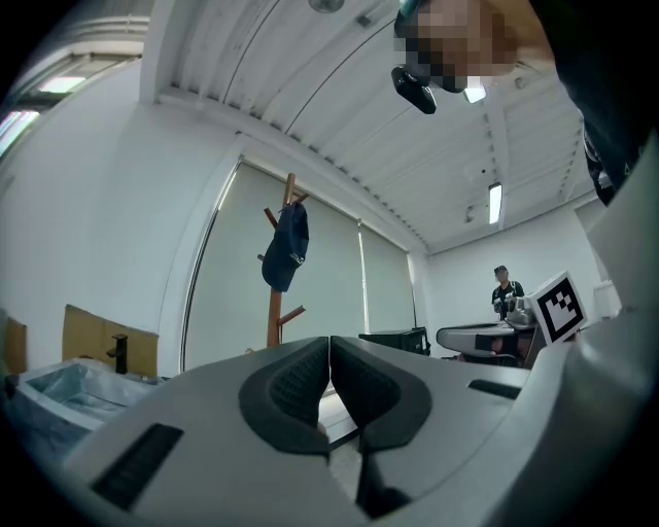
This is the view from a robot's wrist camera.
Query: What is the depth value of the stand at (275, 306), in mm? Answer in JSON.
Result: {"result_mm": 422}
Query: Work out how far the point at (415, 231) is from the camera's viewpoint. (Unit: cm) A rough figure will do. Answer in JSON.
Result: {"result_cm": 328}
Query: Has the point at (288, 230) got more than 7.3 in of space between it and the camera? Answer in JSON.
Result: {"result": true}
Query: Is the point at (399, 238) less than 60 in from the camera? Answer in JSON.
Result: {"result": false}
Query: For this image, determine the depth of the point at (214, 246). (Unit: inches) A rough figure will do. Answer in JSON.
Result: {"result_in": 41}
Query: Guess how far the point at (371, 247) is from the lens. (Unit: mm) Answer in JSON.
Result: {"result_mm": 2468}
